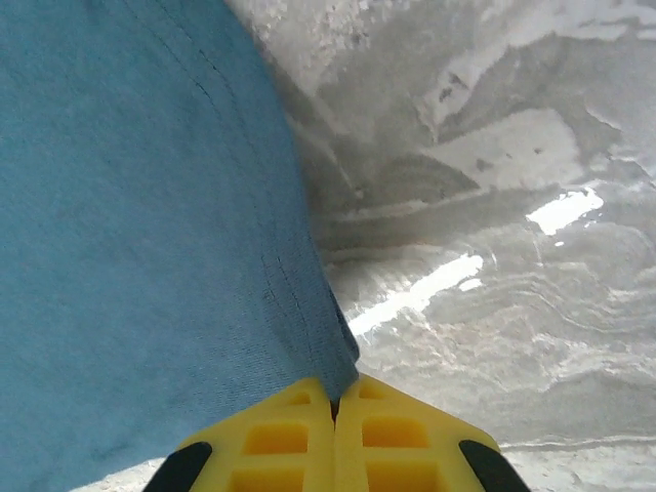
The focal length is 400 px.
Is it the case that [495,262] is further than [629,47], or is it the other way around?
[495,262]

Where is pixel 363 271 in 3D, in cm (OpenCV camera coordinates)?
(1.0, 0.7, 11.8)

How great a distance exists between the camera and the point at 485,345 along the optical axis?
0.400 feet

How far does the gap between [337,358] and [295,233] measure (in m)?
0.037

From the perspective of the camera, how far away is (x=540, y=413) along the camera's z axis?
0.129 metres

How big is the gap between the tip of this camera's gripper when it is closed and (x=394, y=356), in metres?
0.041

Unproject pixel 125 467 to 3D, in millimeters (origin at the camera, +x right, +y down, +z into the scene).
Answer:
(-90, 98, 176)

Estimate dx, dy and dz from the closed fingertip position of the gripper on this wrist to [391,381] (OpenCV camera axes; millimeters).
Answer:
(20, 10, 40)

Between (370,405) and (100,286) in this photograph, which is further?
(100,286)

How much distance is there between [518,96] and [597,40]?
0.018 metres

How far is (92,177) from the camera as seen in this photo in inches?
4.70

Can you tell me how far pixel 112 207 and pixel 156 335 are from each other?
4.8cm

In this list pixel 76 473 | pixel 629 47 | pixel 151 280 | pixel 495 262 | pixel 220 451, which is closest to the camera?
pixel 220 451

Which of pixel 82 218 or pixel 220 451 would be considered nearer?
pixel 220 451

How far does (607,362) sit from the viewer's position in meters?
0.117

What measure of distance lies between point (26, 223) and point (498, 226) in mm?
146

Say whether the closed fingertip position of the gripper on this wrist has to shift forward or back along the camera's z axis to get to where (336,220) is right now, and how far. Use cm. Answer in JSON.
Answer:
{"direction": "forward", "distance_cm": 2.0}

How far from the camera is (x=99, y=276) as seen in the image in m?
0.135

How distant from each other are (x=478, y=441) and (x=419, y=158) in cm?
6.6

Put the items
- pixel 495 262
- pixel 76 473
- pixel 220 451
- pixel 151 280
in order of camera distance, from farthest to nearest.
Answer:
pixel 76 473 → pixel 151 280 → pixel 495 262 → pixel 220 451

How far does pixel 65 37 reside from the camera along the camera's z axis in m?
0.104

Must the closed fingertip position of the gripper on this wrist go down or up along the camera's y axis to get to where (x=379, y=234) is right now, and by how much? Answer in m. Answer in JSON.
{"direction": "up", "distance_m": 0.039}

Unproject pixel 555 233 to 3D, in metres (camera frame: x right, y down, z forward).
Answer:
(0.059, -0.003, 0.104)

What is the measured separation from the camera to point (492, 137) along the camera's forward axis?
9.7cm

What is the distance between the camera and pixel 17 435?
0.176 m

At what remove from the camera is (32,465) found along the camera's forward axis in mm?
184

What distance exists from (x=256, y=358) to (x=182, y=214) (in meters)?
0.054
